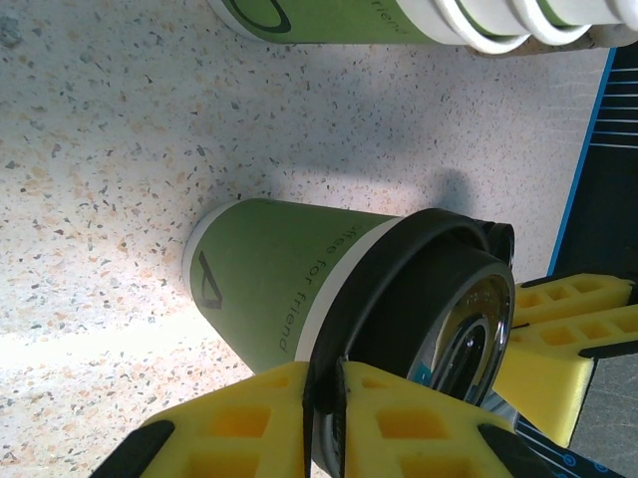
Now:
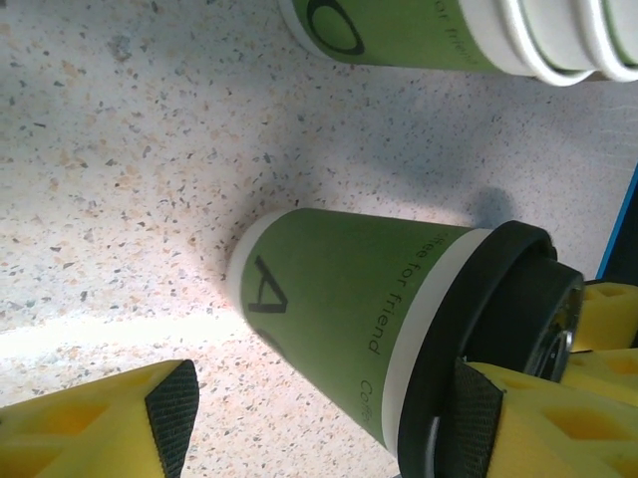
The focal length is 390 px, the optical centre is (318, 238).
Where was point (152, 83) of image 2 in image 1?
[53, 72]
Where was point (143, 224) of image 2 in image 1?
[61, 232]
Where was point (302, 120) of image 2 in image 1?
[237, 108]
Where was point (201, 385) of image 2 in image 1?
[151, 400]
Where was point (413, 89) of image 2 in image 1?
[356, 70]
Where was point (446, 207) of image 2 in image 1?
[400, 191]
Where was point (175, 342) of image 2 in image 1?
[115, 357]
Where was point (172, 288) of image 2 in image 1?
[105, 299]
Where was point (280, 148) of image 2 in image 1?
[215, 140]
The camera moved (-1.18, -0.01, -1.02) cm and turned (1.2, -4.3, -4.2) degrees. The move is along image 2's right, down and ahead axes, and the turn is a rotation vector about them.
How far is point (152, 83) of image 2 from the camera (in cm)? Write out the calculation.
Match in image 1: (53, 72)
Lens distortion: small
With the camera's turn undone = (53, 72) rotated by (-1.2, 4.3, 4.2) degrees = (107, 72)
Shift in x = 107 − 152 = -45 px
Pixels from centre = 107 − 318 = -211 px
Depth = (focal length × move right − pixels from centre × move ahead) / shift = (390 × (-1.18) − (-211) × (-1.02)) / (-45) = (-460.2 − 215.22) / (-45) = -675.42 / (-45) = 15.0 cm
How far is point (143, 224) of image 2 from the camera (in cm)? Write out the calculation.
Match in image 1: (61, 232)
Lens distortion: small
With the camera's turn undone = (61, 232) rotated by (-1.2, 4.3, 4.2) degrees = (102, 223)
Shift in x = 102 − 143 = -41 px
Pixels from centre = 102 − 318 = -216 px
Depth = (focal length × move right − pixels from centre × move ahead) / shift = (390 × (-1.18) − (-216) × (-1.02)) / (-41) = (-460.2 − 220.32) / (-41) = -680.52 / (-41) = 16.6 cm
